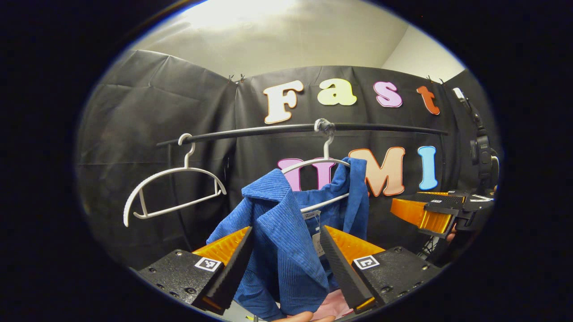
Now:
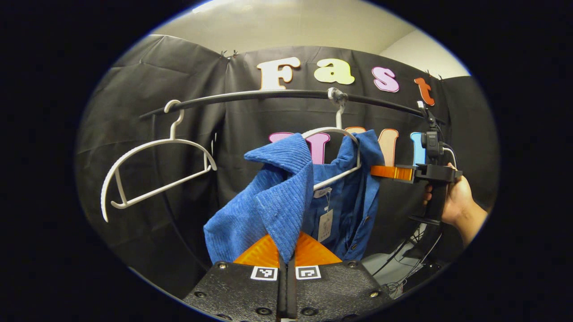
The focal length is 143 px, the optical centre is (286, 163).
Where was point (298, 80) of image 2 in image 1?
[303, 104]
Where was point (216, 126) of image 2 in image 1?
[228, 151]
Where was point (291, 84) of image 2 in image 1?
[296, 109]
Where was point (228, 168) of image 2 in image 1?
[240, 191]
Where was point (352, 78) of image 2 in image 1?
[354, 98]
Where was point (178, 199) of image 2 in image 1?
[191, 217]
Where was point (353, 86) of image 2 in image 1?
[356, 106]
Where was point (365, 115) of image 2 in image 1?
[370, 136]
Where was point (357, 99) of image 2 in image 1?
[346, 127]
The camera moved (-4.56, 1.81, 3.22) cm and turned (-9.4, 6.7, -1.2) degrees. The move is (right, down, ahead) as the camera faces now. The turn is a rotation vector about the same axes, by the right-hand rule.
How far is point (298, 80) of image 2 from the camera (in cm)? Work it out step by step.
In image 1: (303, 104)
Lens distortion: too large to triangulate
Estimated depth ≈ 66.3 cm
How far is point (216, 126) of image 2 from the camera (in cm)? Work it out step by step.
In image 1: (228, 151)
Lens distortion: too large to triangulate
Estimated depth ≈ 73.1 cm
